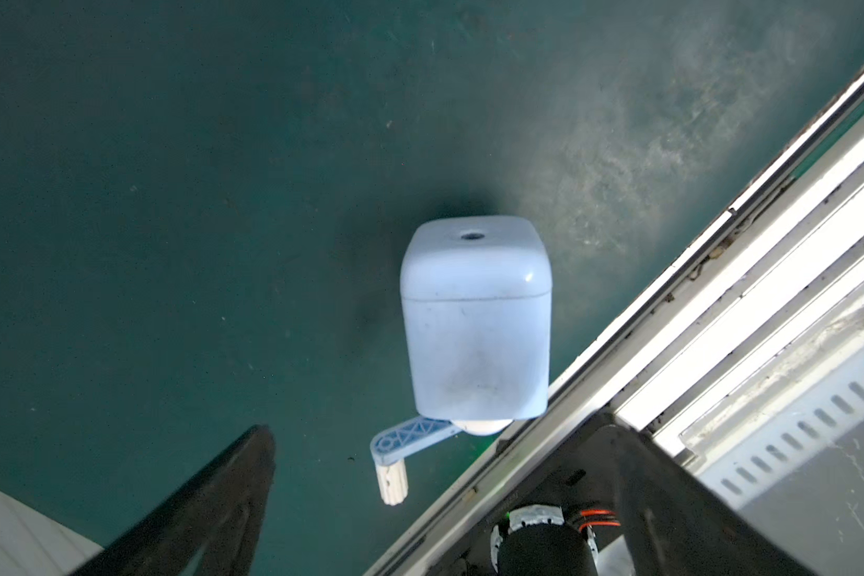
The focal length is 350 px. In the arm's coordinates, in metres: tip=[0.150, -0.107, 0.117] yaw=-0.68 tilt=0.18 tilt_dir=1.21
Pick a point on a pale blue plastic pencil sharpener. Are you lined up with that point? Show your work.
Pale blue plastic pencil sharpener: pixel (474, 323)
Spot straight below the gripper: (452, 384)
Error right in the image ≈ 0.007 m
Error up in the image ≈ 0.022 m
Image right, in the arm's axes = (cos(yaw), sin(yaw)) = (cos(-0.68), sin(-0.68)) = (0.778, -0.629)
Image up, in the arm's axes = (-sin(yaw), cos(yaw)) = (0.629, 0.778)
Move = error right × image right + error up × image up = 0.007 × (0.778, -0.629) + 0.022 × (0.629, 0.778) = (0.019, 0.013) m
New position = tip + move = (0.150, -0.107) + (0.019, 0.013) = (0.169, -0.094) m
Distance to move = √(0.019² + 0.013²) = 0.023 m
Lined up (within 0.02 m)? 0.023 ≥ 0.02, so no
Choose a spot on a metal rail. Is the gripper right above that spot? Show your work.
Metal rail: pixel (760, 269)
Spot straight below the gripper: (452, 384)
Error right in the image ≈ 0.161 m
Error up in the image ≈ 0.013 m
Image right, in the arm's axes = (cos(yaw), sin(yaw)) = (cos(-0.68), sin(-0.68)) = (0.778, -0.629)
Image up, in the arm's axes = (-sin(yaw), cos(yaw)) = (0.629, 0.778)
Move = error right × image right + error up × image up = 0.161 × (0.778, -0.629) + 0.013 × (0.629, 0.778) = (0.133, -0.091) m
New position = tip + move = (0.150, -0.107) + (0.133, -0.091) = (0.283, -0.198) m
Distance to move = √(0.133² + (-0.091)²) = 0.161 m
Lined up (within 0.02 m)? 0.161 ≥ 0.02, so no
